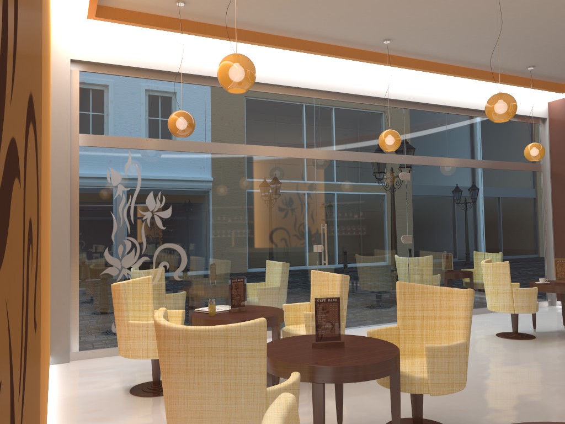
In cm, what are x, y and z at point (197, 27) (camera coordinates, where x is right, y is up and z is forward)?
(-103, 223, 592)

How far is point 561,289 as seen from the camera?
20.6 feet

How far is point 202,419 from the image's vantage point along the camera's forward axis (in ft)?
7.39

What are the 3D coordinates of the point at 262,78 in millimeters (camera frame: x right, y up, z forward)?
(-270, 1843, 6739)

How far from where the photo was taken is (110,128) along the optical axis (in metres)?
5.94

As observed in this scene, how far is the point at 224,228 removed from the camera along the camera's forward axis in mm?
6485

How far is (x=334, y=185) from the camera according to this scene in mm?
7238

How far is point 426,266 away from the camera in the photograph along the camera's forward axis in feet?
25.9

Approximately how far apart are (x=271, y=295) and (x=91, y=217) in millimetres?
2542

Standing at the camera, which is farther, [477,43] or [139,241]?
[477,43]

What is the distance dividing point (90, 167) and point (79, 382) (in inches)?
96.9

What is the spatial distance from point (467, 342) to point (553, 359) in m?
2.75

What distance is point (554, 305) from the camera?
9022mm

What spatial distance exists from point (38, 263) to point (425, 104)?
24.3 ft

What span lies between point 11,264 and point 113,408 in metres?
3.91

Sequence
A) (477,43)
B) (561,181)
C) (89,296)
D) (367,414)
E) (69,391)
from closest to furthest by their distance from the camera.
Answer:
1. (367,414)
2. (69,391)
3. (89,296)
4. (477,43)
5. (561,181)

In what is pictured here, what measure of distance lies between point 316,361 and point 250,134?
4412mm

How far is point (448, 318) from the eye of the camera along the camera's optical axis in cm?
363

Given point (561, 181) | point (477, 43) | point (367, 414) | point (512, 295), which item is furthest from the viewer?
point (561, 181)

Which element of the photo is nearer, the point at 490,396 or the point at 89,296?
the point at 490,396

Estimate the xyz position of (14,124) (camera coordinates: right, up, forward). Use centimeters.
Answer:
(-35, 11, 64)

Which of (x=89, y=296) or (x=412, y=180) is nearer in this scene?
(x=89, y=296)

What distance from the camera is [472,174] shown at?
8.41 meters
